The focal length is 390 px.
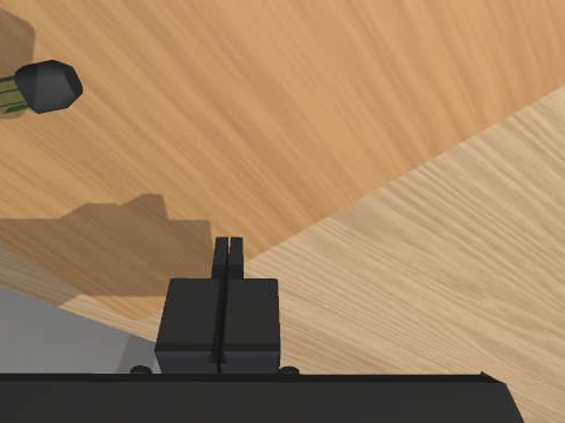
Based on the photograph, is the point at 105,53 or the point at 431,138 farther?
the point at 431,138

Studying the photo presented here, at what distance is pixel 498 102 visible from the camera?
0.165 meters

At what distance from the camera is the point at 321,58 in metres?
0.150

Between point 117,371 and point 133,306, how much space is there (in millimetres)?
433

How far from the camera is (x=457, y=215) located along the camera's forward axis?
0.674ft

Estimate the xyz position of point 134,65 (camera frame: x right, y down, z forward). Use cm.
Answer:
(-5.8, -5.7, 14.9)

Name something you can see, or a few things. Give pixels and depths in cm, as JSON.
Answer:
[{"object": "plug", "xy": [35, 88], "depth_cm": 13.9}]

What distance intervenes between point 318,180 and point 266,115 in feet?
0.136

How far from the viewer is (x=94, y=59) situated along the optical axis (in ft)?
0.482

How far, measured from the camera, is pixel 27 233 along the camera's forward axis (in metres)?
0.203

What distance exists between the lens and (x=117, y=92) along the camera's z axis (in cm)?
15.5

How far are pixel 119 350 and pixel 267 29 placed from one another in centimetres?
61.9

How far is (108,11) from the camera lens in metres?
0.136

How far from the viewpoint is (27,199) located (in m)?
0.188

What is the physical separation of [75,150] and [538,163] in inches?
8.39

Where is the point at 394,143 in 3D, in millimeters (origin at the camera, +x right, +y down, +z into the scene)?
(50, -30, 176)
